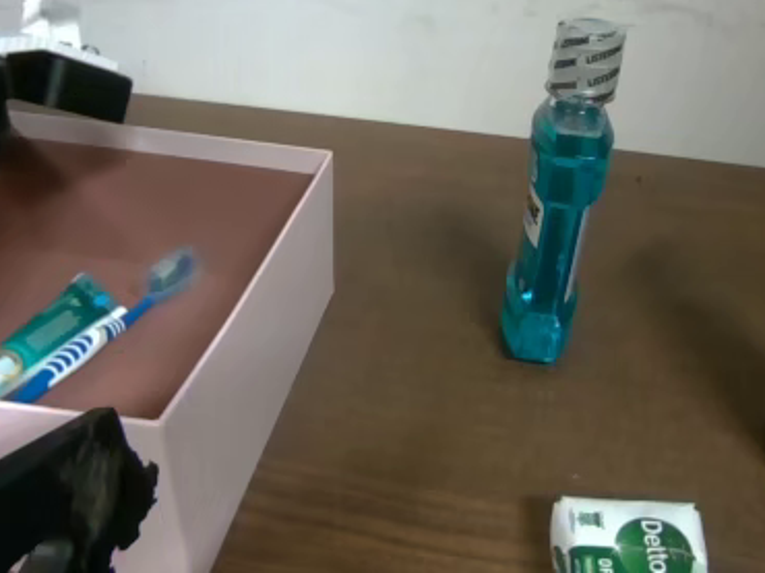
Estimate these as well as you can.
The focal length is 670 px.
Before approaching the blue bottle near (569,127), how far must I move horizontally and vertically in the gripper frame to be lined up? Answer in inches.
Right 2.0 inches, down 1.0 inches
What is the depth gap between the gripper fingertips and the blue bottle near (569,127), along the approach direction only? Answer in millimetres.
Approx. 214 millimetres
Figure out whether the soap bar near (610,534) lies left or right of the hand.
Right
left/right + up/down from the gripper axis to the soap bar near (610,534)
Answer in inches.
Right 2.3 inches, down 5.5 inches
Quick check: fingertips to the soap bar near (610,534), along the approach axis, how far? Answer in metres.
Approx. 0.097 metres
